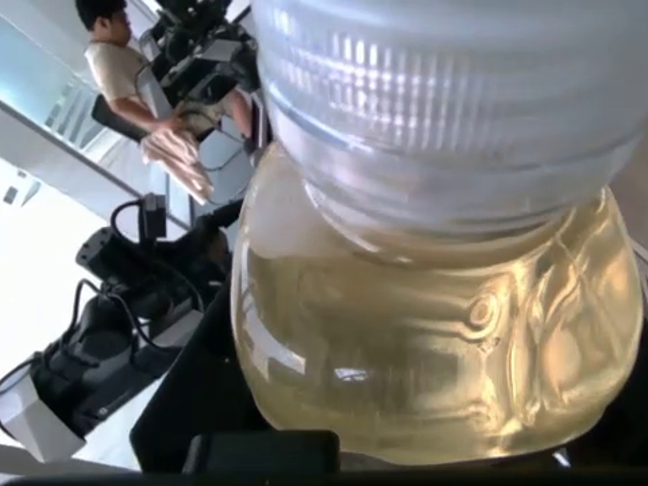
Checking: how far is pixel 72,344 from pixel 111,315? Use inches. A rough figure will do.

I'd say 3 inches.

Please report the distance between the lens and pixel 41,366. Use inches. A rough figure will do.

26 inches from the camera.

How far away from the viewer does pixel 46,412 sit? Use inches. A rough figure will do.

Maybe 26 inches.

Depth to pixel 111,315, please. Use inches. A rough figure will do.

It's 24 inches away.

